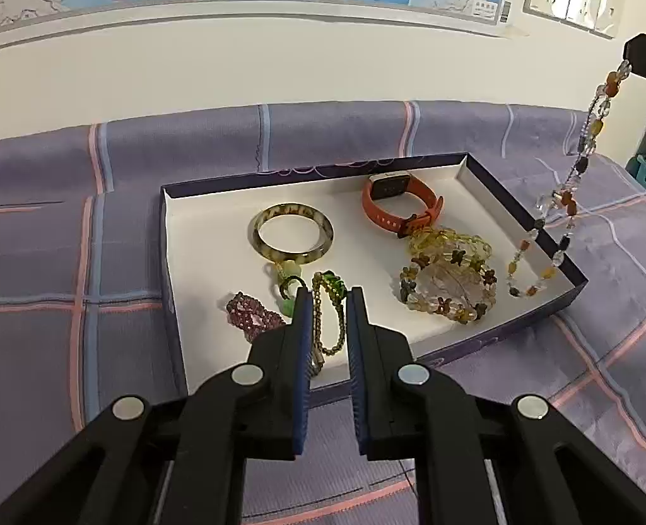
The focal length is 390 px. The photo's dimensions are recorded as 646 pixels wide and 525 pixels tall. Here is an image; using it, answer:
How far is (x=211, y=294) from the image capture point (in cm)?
25.5

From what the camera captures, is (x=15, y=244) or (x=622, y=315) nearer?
(x=15, y=244)

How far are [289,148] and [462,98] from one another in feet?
0.785

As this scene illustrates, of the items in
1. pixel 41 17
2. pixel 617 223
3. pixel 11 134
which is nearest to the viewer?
pixel 41 17

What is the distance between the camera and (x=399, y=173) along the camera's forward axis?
1.105 feet

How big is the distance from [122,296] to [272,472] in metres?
0.151

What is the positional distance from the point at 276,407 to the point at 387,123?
0.382 meters

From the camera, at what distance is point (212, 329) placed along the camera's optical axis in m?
0.237

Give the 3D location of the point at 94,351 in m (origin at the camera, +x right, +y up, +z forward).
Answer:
(-0.141, -0.061, 0.208)

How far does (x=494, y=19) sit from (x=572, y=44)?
0.183 meters

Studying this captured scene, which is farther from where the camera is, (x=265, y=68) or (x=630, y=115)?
(x=630, y=115)

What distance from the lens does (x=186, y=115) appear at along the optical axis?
33.8 centimetres

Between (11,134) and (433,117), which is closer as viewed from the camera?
(11,134)

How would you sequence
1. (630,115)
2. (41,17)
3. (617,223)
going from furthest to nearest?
(630,115)
(617,223)
(41,17)

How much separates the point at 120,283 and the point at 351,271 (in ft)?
0.549

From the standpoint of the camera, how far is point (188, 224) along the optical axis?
29.3cm

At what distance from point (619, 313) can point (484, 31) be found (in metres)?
0.351

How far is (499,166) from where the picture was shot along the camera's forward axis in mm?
404

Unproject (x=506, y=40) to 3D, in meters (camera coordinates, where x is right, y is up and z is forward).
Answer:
(0.238, 0.274, 0.394)

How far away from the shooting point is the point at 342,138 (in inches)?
15.57

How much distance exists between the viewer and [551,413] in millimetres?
66

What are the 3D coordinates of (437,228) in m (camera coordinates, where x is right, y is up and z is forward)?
(0.100, 0.028, 0.328)

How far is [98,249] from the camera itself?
262 mm
